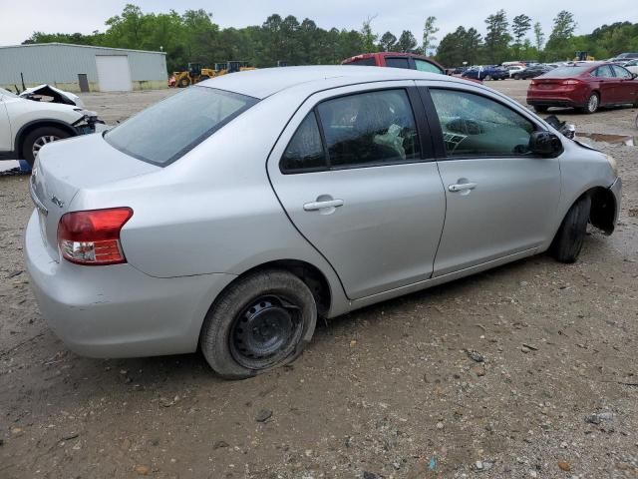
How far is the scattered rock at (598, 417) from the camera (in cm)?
256.4
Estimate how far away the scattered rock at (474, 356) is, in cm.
306.1
